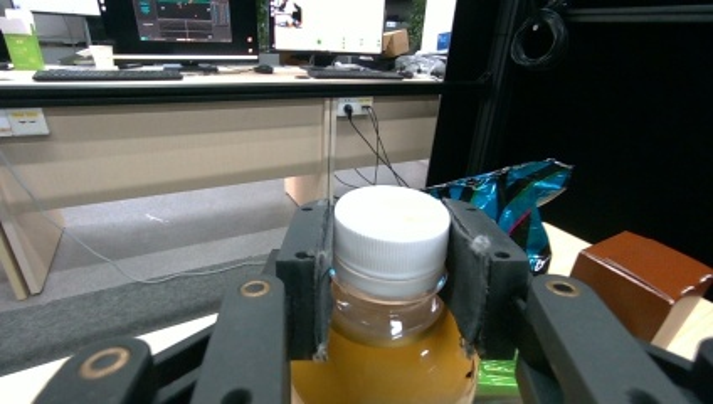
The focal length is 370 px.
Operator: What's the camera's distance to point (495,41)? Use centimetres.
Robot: 126.8
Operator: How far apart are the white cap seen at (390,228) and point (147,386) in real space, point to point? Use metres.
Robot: 0.052
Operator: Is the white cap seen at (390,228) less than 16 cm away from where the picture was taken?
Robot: yep
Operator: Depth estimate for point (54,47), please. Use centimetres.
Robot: 338.4
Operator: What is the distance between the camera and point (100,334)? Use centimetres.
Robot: 118.4
